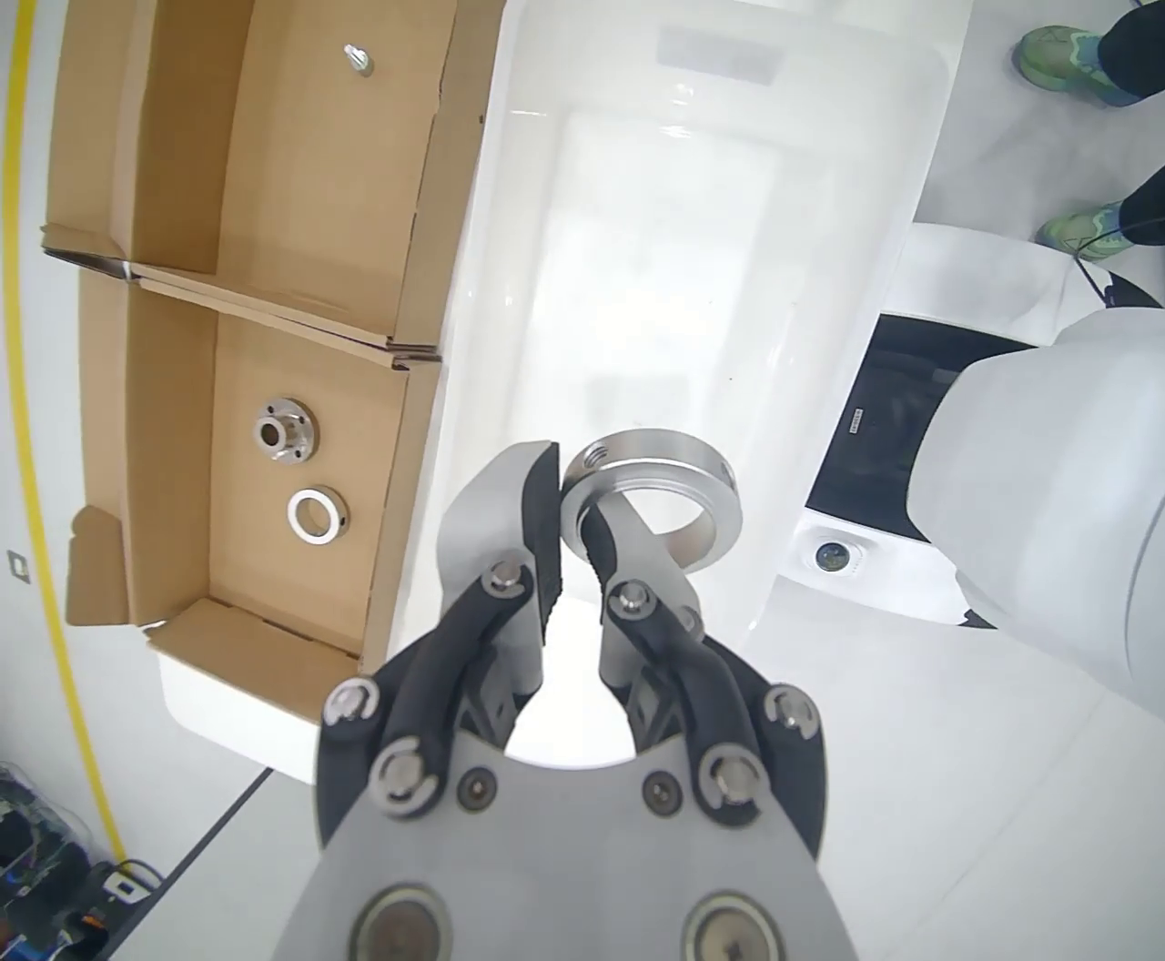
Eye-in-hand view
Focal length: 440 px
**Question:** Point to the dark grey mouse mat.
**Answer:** No dark grey mouse mat in view

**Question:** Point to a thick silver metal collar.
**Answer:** (664, 448)

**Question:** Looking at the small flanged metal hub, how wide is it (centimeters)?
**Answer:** About 4.8cm

